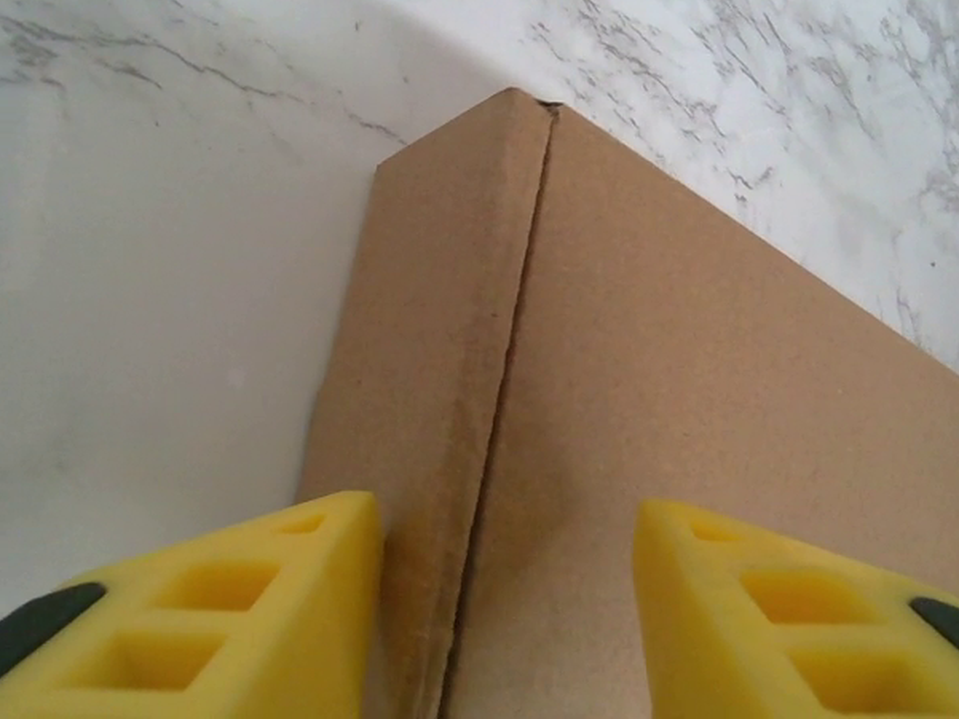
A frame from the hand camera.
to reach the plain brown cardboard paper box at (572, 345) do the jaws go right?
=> Yes.
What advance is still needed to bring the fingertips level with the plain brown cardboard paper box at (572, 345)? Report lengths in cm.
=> 2.2 centimetres.
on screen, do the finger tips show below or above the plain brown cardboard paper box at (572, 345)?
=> Below.
